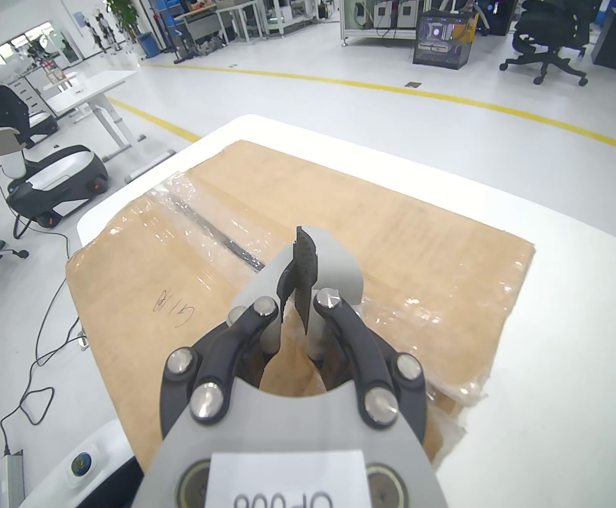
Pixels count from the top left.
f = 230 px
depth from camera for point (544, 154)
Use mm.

1204mm.

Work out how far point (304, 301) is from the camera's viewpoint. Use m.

0.107m.

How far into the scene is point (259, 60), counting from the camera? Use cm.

306.7cm.

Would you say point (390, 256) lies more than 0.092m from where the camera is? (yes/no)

Yes.

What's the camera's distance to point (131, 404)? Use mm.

134mm.

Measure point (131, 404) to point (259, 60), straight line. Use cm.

397.6cm.

